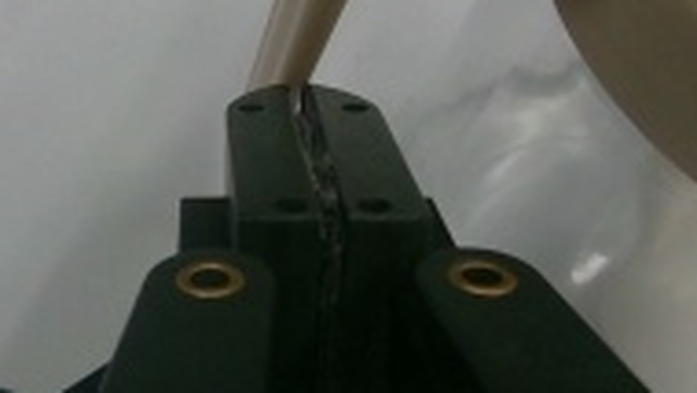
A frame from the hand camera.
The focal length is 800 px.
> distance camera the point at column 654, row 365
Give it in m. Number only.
0.165
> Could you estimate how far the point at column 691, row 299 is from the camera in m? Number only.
0.173
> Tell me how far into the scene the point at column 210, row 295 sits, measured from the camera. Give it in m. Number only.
0.074
